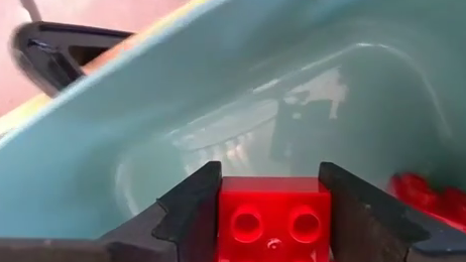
Operator: Figure out the distance from the fingertips to the red block at [273, 240]. In millimetres, please. Just the number.
Robot: 23
